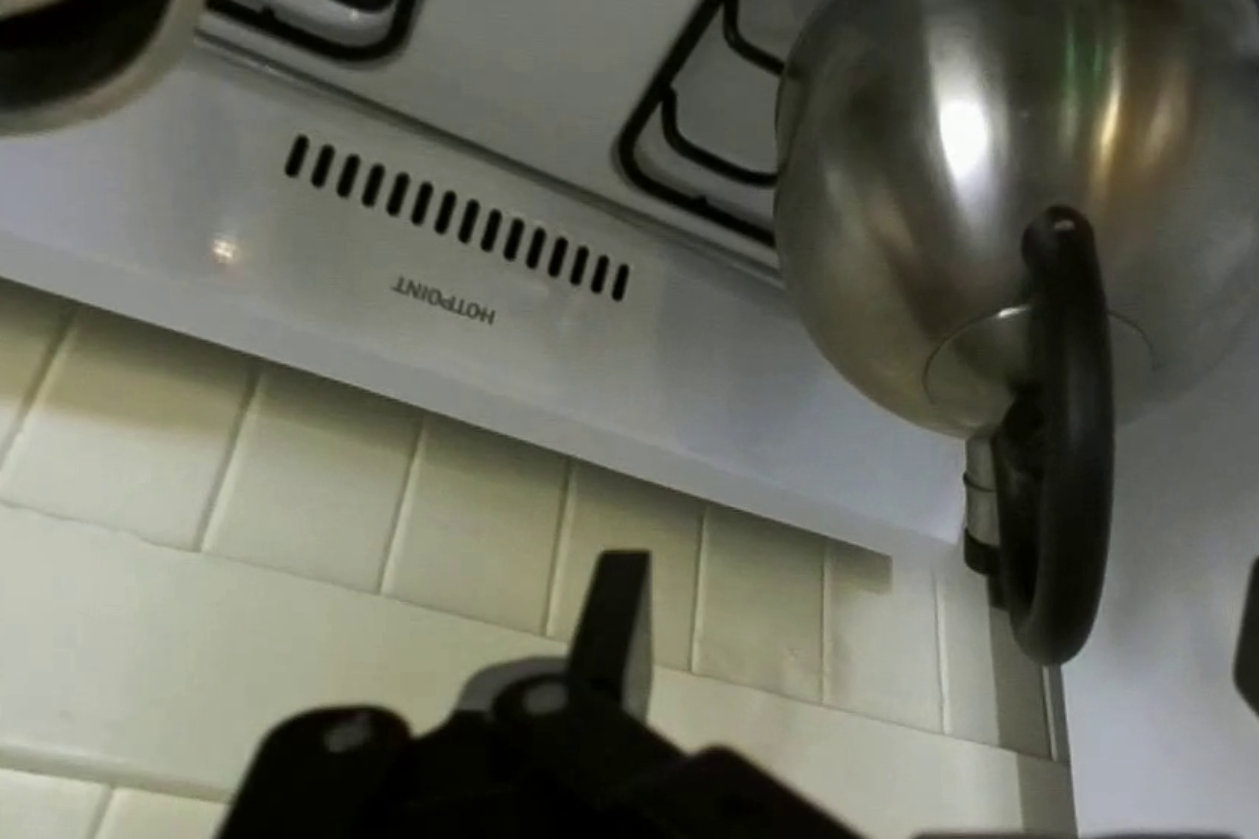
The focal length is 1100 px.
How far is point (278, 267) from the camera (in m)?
0.454
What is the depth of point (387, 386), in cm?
48.0
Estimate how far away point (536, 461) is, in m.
0.587
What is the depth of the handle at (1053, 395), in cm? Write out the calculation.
True span ~ 13.8 cm
Edge pixels: (1053, 207), (1053, 664)
Span in the image = 664 - 207 = 457 px
Distance = focal length * true span / span in the image = 1100 * 13.8 / 457 = 33.2 cm
